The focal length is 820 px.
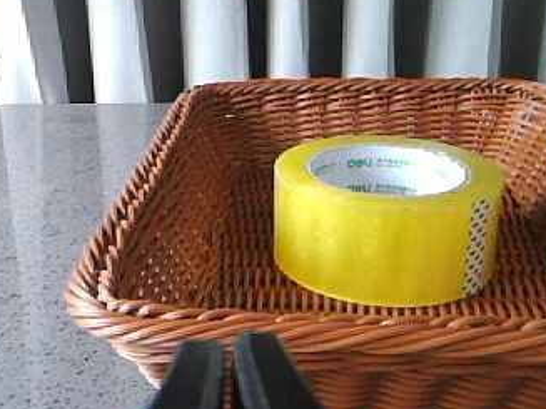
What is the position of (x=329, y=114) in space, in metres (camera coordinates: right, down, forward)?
(0.039, -0.062, 0.559)

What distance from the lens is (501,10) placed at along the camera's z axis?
76.2 centimetres

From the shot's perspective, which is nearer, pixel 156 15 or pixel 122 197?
pixel 122 197

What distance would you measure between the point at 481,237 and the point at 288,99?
21.6cm

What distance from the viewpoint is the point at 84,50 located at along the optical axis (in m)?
0.803

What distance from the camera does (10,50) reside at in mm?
768

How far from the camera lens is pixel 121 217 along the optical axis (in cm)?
34.3

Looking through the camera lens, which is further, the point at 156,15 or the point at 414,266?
the point at 156,15

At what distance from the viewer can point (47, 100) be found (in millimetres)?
786

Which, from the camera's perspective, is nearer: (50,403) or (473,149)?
(50,403)

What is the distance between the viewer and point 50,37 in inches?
30.48

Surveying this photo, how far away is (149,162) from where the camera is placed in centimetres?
41.2

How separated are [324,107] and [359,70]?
0.228 m

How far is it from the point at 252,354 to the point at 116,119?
646mm

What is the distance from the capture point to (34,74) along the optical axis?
2.531 ft

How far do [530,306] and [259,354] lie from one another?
0.307m

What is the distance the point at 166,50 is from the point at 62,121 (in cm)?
13.2

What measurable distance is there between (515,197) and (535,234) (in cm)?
5.1

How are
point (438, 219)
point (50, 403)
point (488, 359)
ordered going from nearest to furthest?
1. point (488, 359)
2. point (50, 403)
3. point (438, 219)

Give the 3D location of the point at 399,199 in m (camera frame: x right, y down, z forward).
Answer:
(0.057, -0.002, 0.369)

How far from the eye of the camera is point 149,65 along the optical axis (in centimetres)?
78.6

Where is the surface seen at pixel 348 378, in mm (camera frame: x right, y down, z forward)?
(25, 57, 272)

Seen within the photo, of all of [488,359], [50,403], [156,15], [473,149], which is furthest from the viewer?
[156,15]
